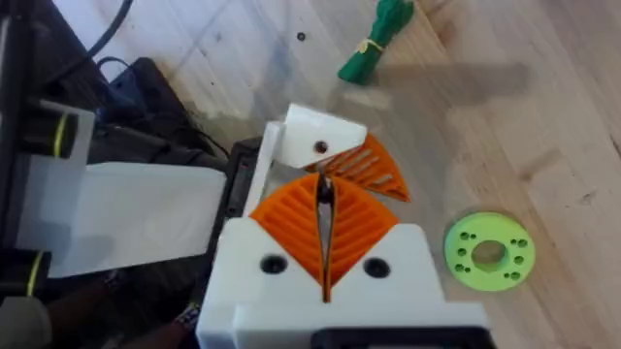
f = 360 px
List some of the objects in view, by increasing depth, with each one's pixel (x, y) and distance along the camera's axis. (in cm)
1. green string bundle: [392, 15]; 33.9 cm
2. lime green plastic disc: [517, 258]; 38.3 cm

